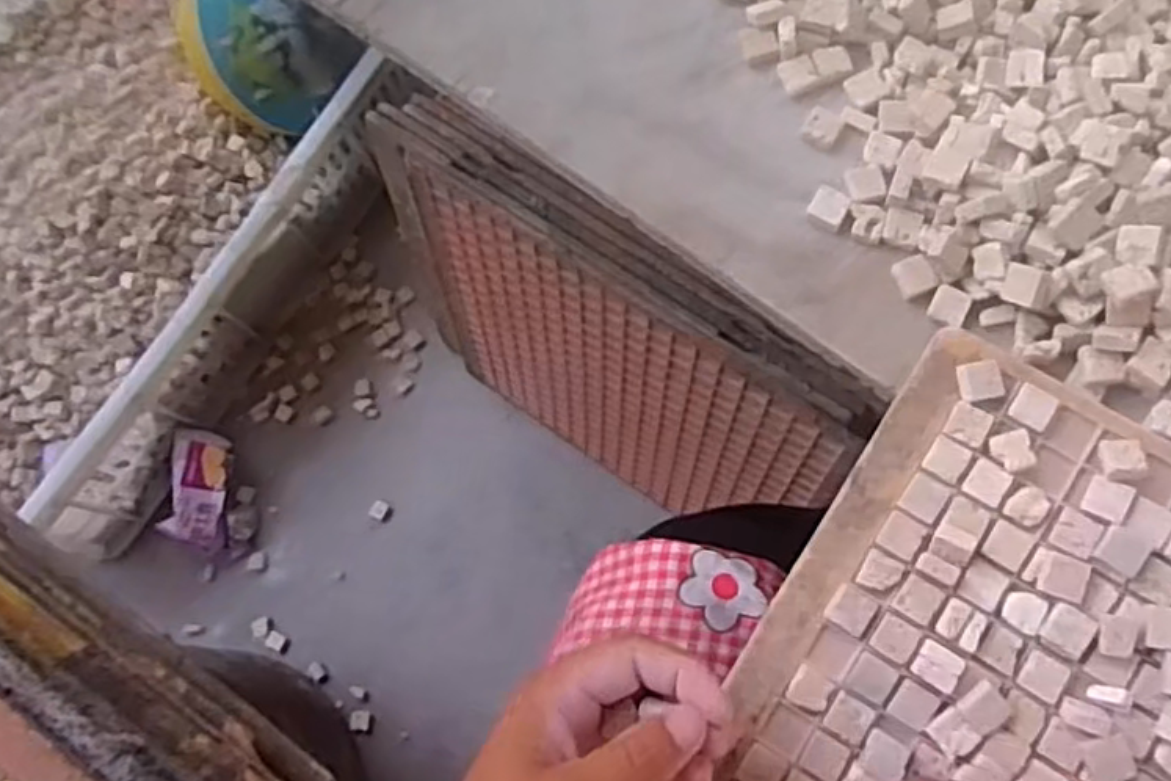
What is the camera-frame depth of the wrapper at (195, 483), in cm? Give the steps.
Edge pixels: (210, 432), (188, 545)
True span parallel to the image plane ~ 10.5 cm
Span in the image = sqrt((210 - 188)**2 + (545 - 432)**2) = 115 px
Focal length ~ 950 px
Depth = focal length * true span / span in the image = 950 * 10.5 / 115 = 86.7 cm
